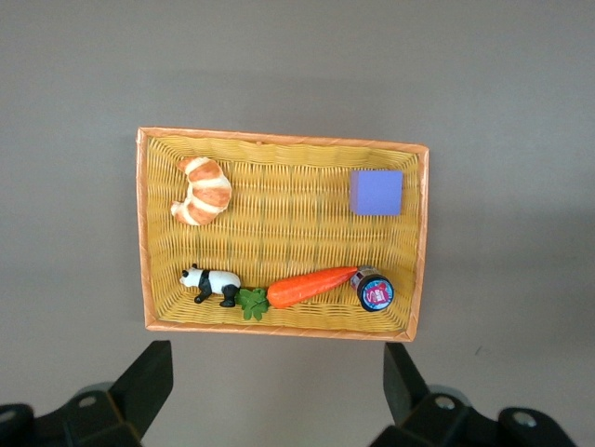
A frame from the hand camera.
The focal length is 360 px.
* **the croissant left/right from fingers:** Left: 11.6 cm
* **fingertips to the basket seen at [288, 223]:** 39.8 cm
